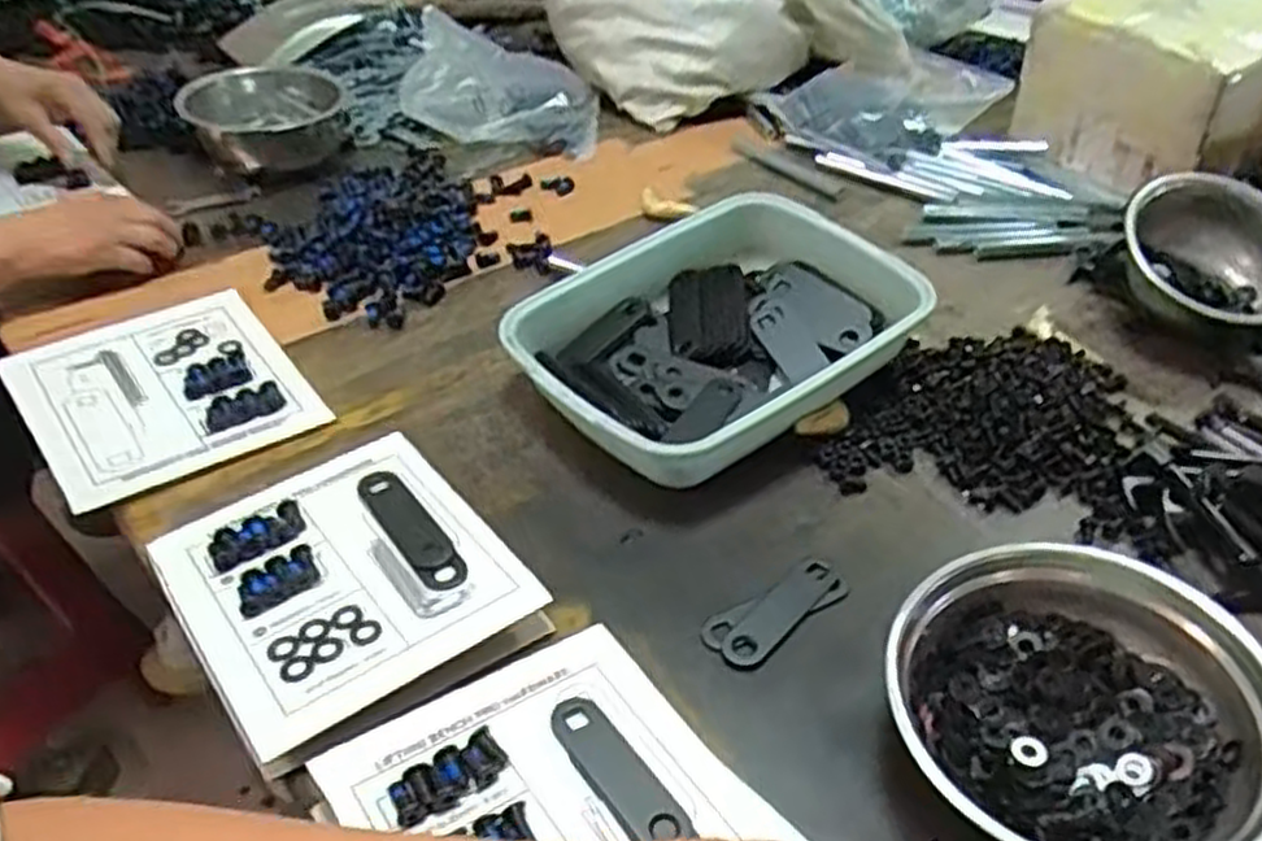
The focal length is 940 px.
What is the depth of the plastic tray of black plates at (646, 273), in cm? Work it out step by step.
Endpoints: (571, 425), (875, 244)
Physical size: about 29.6 cm
Apparent size = sqrt((875 - 571)^2 + (425 - 244)^2) = 354 px
Depth = focal length * physical size / apparent size = 940 * 29.6 / 354 = 78.6 cm
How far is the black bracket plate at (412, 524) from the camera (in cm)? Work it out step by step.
Endpoints: (370, 474), (457, 588)
Physical size: about 9.7 cm
Apparent size = sqrt((457 - 370)^2 + (588 - 474)^2) = 143 px
Depth = focal length * physical size / apparent size = 940 * 9.7 / 143 = 63.8 cm
